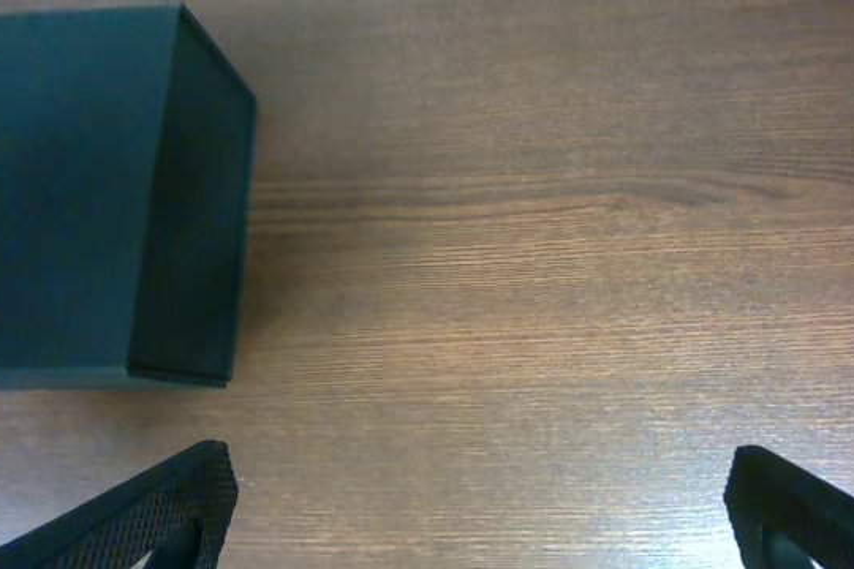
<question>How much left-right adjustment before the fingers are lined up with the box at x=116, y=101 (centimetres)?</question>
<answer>left 17.2 cm</answer>
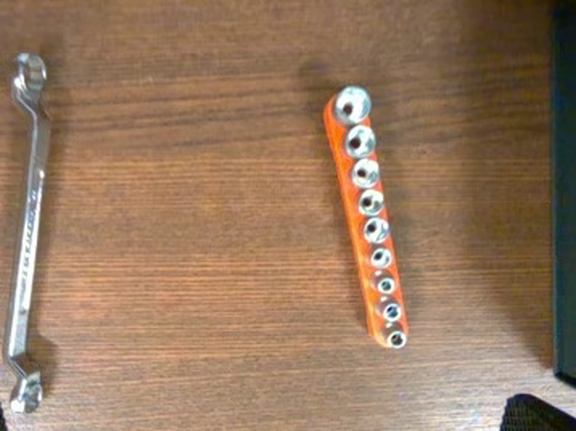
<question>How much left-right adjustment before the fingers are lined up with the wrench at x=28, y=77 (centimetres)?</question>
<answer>left 10.2 cm</answer>
